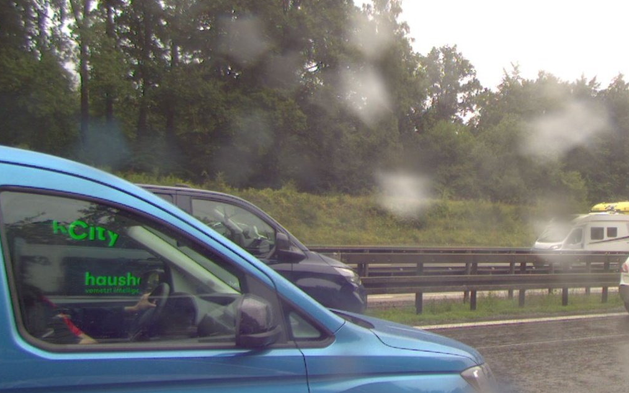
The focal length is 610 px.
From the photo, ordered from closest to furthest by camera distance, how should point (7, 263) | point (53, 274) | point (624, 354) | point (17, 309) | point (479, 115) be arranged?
point (7, 263)
point (53, 274)
point (17, 309)
point (624, 354)
point (479, 115)

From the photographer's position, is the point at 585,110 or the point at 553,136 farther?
the point at 585,110

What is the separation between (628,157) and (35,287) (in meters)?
77.8

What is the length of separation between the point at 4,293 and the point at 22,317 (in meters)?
0.74

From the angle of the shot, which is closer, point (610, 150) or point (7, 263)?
point (7, 263)

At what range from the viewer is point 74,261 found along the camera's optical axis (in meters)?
2.15

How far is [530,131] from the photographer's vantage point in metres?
60.4

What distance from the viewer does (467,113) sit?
7071 cm

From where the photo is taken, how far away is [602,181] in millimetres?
66659

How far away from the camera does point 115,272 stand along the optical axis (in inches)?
84.3

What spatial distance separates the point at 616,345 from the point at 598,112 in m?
69.7

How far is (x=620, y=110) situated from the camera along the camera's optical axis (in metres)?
71.3

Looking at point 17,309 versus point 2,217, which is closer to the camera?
point 2,217

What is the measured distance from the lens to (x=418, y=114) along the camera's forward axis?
205 feet

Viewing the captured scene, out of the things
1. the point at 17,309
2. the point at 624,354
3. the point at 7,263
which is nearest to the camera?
the point at 7,263

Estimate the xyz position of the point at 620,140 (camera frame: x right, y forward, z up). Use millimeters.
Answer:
(36887, 70509, 6574)

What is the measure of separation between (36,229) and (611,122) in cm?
7900

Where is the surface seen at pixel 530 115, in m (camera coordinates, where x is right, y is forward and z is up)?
(25.07, 69.16, 9.06)

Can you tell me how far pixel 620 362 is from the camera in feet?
35.2

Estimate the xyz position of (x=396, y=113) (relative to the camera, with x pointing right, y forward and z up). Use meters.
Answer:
(8.63, 63.65, 8.28)

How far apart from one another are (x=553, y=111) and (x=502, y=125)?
9990 mm

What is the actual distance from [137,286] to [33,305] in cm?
141

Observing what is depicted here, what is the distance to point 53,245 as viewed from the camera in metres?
2.13
